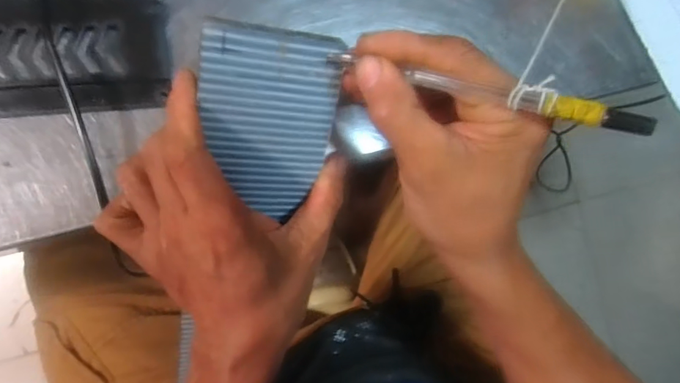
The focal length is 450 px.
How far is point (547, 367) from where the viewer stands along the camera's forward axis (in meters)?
0.266

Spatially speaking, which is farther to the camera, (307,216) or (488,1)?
(488,1)

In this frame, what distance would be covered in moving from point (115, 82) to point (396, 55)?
0.166 m

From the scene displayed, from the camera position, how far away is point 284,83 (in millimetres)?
226

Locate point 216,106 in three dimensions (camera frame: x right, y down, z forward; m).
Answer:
(-0.061, -0.042, 0.221)

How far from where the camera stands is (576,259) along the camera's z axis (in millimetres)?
1147

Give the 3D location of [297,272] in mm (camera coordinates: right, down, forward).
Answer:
(-23, 44, 245)

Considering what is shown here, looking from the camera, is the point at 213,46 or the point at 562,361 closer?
the point at 213,46

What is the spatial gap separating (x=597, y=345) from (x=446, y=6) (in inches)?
9.37

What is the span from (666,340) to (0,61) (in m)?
1.435

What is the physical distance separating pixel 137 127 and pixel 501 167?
0.203m

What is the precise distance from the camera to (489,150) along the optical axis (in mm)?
199

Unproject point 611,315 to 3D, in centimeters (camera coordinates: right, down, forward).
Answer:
(68.8, 31.3, 113.1)

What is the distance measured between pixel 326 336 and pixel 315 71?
28.0 cm

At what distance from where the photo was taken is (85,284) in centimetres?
45.6

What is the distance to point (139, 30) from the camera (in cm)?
26.0

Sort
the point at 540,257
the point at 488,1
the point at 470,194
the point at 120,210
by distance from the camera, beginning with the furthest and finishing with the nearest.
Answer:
1. the point at 540,257
2. the point at 488,1
3. the point at 120,210
4. the point at 470,194

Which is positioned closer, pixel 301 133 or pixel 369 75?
pixel 369 75

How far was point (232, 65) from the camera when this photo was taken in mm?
213

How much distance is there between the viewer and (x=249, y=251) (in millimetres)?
224

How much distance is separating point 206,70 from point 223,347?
0.490 feet

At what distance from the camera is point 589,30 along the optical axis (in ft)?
1.012

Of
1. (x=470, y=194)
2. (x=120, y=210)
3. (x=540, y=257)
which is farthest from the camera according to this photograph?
(x=540, y=257)
